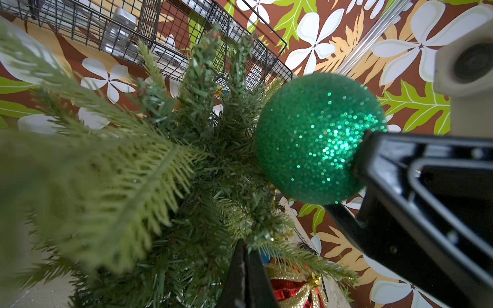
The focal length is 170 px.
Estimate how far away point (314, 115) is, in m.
0.062
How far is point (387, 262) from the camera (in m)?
0.109
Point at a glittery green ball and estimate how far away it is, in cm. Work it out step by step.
Position in the image: (317, 116)
Edges: (261, 113), (355, 152)
Size in pixels = √((355 - 261)² + (152 - 113)²) = 102 px
Actual size ≈ 3.9 cm
Distance from the camera = focal length × actual size / size in pixels = 170 × 3.9 / 102 = 6.5 cm
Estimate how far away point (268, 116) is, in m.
0.074
